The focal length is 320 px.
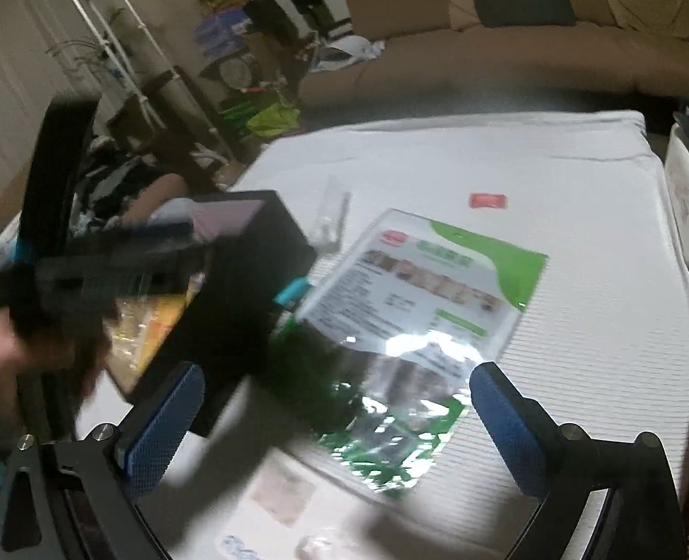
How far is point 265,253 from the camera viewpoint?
0.350 metres

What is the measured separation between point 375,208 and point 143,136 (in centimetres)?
130.3

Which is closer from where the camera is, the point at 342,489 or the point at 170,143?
the point at 342,489

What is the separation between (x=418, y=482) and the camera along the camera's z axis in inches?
8.45

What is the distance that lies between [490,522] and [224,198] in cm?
46.9

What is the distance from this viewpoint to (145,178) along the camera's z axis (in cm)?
99.5

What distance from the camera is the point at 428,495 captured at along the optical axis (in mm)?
205

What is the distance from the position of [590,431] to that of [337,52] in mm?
1290

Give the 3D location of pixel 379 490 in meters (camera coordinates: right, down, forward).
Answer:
(0.029, 0.169, 0.221)

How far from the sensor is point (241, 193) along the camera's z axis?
391 mm

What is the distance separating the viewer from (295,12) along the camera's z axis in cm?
138.6

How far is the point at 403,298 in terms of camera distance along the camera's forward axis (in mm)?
318

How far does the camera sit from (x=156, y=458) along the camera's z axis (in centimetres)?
7.2

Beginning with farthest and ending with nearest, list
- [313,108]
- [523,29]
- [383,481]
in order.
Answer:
[313,108], [523,29], [383,481]

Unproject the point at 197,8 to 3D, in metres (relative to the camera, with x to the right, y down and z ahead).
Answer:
(-0.910, -1.686, 1.334)

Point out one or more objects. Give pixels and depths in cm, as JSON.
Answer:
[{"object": "green packet", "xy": [428, 296], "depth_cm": 30.8}, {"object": "red sachet", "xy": [487, 200], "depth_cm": 36.2}, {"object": "white box", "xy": [302, 513], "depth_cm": 20.9}, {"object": "black container", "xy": [260, 254], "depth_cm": 34.3}]

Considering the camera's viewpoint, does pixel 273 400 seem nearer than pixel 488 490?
No

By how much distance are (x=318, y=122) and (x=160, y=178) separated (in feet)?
2.133
